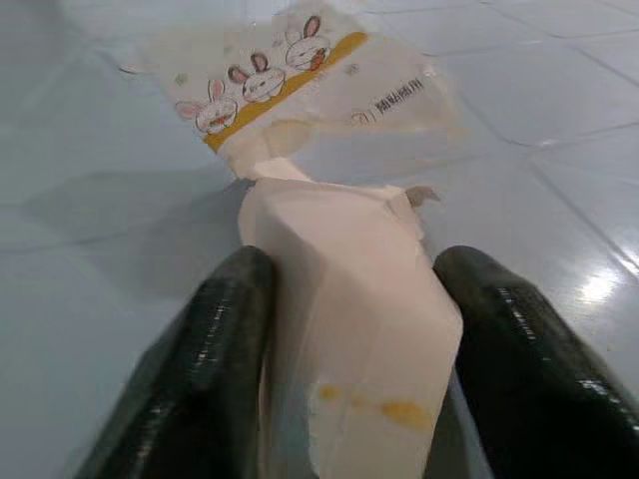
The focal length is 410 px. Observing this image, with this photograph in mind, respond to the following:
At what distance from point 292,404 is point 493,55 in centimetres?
25.6

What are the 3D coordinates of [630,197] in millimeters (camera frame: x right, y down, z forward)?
(111, -13, 143)

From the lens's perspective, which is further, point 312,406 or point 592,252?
point 592,252

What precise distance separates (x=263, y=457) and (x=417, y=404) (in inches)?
1.23

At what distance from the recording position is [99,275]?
0.367 feet

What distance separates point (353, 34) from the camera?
0.479 ft

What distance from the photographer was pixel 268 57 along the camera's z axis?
14.1 centimetres

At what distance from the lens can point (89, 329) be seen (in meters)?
0.099

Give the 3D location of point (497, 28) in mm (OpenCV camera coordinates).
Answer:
(133, -152, 297)

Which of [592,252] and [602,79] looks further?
[602,79]

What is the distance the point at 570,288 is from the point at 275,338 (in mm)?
86

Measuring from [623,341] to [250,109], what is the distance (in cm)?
12.6

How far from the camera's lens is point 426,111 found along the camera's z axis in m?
0.145

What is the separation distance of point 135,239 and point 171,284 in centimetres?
2.3

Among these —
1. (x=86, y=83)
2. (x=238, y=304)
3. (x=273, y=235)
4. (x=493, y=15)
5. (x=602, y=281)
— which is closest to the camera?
(x=238, y=304)

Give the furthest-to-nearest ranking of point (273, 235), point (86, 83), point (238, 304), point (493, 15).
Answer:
point (493, 15) > point (86, 83) > point (273, 235) > point (238, 304)

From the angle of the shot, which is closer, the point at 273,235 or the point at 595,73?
the point at 273,235

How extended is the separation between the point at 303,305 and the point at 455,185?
93 millimetres

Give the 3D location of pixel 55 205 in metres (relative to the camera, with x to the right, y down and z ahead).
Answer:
(-0.086, -0.010, 0.132)

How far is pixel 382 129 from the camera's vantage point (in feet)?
0.431

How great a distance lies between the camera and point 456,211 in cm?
13.9

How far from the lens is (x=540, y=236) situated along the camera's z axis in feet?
0.428

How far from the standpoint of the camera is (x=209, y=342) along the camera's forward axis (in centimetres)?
6.1
